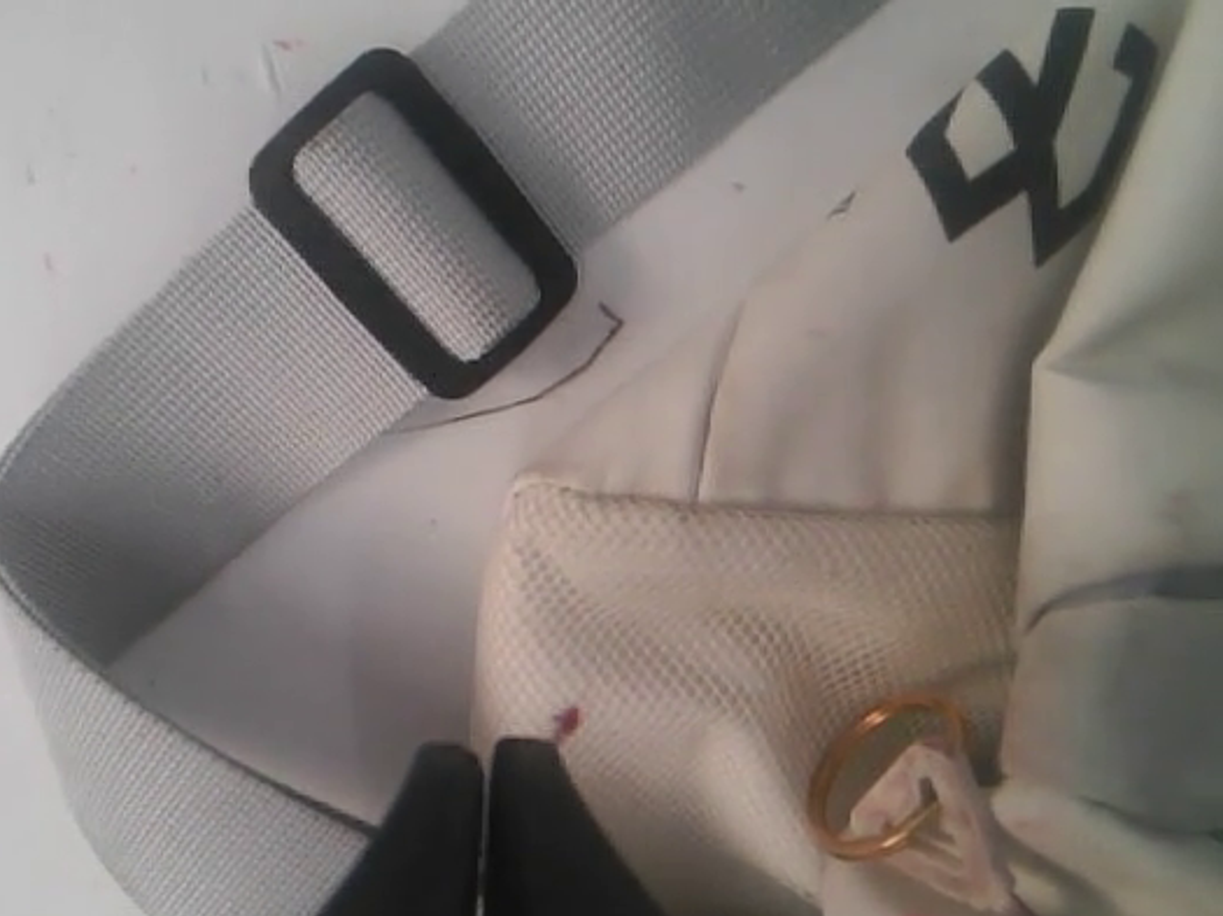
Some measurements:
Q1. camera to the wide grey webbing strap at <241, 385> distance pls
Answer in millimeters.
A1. Roughly 159 mm.

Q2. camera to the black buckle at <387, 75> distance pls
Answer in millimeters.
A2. Roughly 157 mm.

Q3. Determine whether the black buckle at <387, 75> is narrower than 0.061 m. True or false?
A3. true

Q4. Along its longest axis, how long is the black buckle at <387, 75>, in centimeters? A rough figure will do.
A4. It measures roughly 4 cm.

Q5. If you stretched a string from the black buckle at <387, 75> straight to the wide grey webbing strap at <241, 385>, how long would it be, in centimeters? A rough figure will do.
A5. Best guess: 5 cm.

